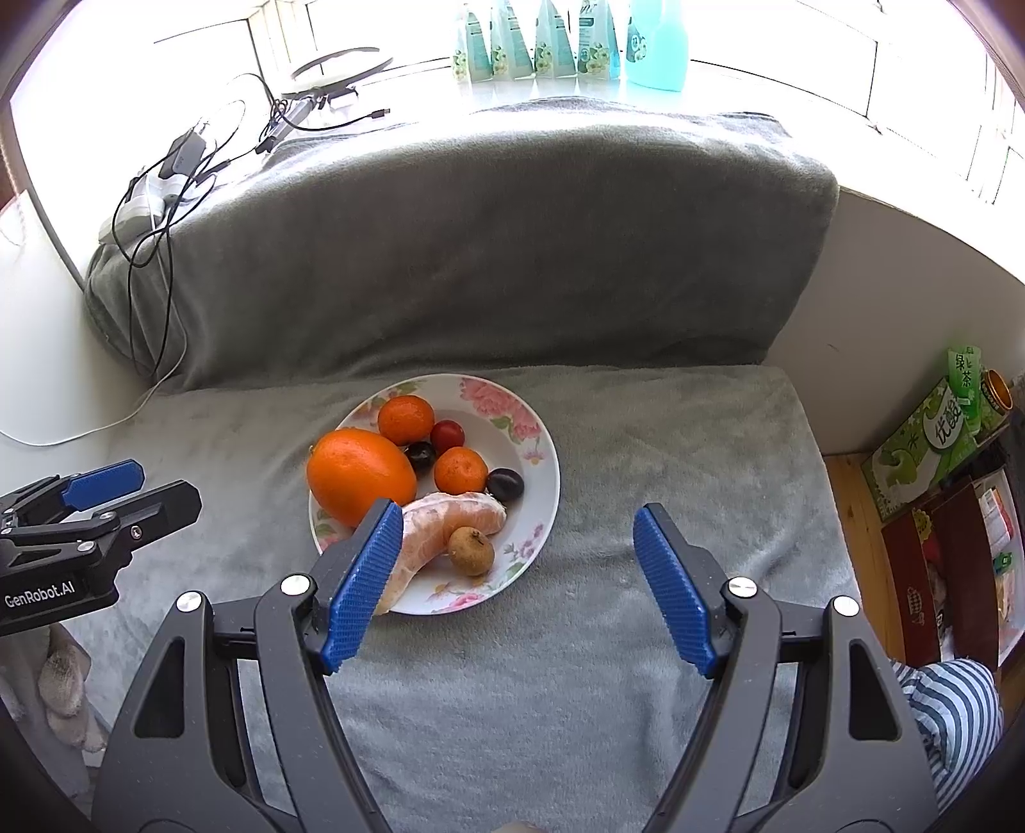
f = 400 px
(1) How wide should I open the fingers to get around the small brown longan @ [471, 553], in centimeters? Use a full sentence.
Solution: The width of the small brown longan @ [471, 553] is 2.6 cm.
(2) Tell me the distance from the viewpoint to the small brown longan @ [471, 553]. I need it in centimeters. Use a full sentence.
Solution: The distance between the lens and the small brown longan @ [471, 553] is 21.1 cm.
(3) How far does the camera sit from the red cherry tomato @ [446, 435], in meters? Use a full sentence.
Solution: The range from the camera to the red cherry tomato @ [446, 435] is 0.282 m.
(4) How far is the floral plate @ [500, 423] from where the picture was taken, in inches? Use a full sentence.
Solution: The estimated depth of the floral plate @ [500, 423] from the camera is 11.3 in.
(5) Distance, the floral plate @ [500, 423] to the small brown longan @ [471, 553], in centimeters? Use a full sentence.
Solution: Between the floral plate @ [500, 423] and the small brown longan @ [471, 553], the distance is 10.4 cm.
